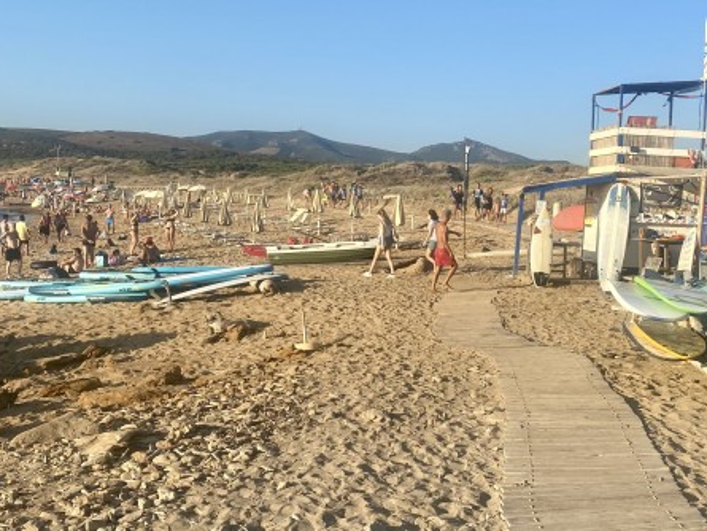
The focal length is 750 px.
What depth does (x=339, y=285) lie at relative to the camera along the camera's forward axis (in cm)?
1395

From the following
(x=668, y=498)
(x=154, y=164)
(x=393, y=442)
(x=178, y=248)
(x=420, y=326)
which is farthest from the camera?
(x=154, y=164)

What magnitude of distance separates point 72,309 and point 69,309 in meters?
0.06

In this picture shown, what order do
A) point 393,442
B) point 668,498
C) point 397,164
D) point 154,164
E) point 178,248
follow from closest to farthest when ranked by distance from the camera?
point 668,498
point 393,442
point 178,248
point 397,164
point 154,164

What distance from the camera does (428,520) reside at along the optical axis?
14.3ft

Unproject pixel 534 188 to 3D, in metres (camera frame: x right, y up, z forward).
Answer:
(3.18, 1.35, 13.10)

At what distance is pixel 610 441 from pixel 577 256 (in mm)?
9403

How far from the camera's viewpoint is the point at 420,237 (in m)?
21.8

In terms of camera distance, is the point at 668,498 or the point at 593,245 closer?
the point at 668,498

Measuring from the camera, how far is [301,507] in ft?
14.8

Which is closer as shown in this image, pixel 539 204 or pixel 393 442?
pixel 393 442

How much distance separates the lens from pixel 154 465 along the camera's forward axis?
17.0 ft

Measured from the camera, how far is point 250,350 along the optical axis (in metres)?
9.53

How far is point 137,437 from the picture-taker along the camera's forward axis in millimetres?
5791

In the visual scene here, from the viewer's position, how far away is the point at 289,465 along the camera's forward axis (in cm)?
521

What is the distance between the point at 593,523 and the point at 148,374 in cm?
577

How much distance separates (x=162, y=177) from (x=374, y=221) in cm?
4337

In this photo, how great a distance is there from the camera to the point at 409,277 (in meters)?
14.5

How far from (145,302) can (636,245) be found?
8627mm

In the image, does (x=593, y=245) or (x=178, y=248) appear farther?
(x=178, y=248)

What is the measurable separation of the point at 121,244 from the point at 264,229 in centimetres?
514

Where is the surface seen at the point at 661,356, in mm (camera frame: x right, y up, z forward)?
(3260, -966, 7897)

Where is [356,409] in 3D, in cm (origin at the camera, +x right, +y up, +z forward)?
(3, -125, 650)
